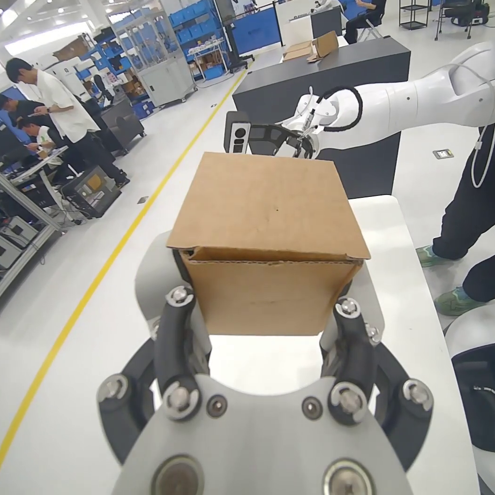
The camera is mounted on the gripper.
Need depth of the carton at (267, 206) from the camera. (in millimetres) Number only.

106

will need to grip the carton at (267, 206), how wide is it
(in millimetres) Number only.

82

